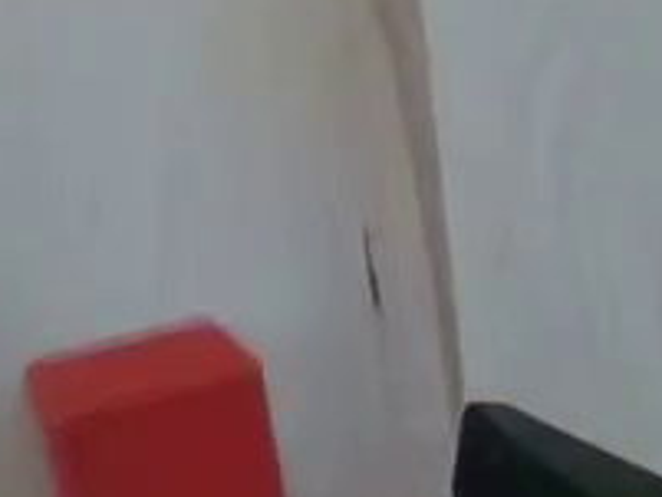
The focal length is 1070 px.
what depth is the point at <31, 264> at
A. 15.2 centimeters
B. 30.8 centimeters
A.
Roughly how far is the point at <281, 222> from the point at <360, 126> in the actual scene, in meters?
0.020 meters
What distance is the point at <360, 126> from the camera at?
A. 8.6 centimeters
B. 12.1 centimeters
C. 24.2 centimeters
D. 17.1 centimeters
D.
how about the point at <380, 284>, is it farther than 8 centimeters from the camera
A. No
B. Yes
B.
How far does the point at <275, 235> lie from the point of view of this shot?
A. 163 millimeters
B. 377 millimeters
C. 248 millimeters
A.
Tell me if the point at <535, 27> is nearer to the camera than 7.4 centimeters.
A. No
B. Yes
A.
